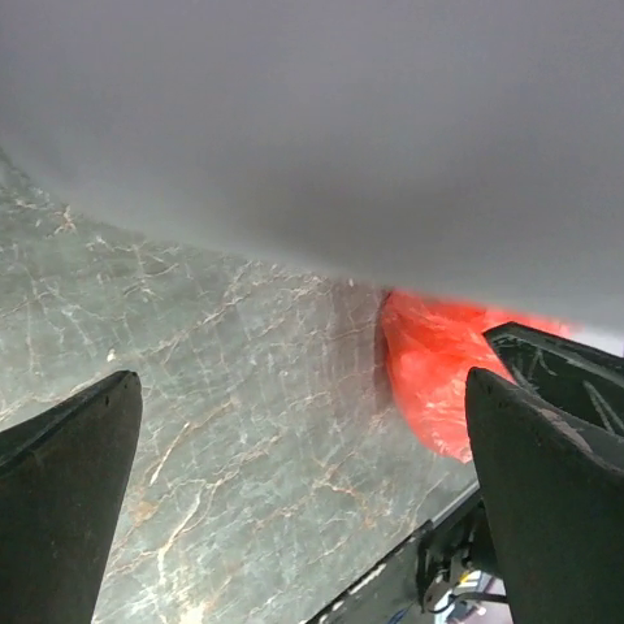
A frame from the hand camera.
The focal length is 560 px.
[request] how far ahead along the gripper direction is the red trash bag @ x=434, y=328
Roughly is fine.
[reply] 14 centimeters
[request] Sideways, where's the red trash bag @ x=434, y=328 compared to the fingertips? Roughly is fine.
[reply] 8 centimeters to the right
